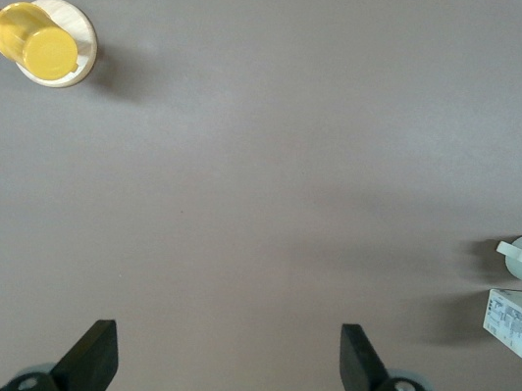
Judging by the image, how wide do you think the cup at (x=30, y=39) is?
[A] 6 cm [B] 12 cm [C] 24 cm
[A]

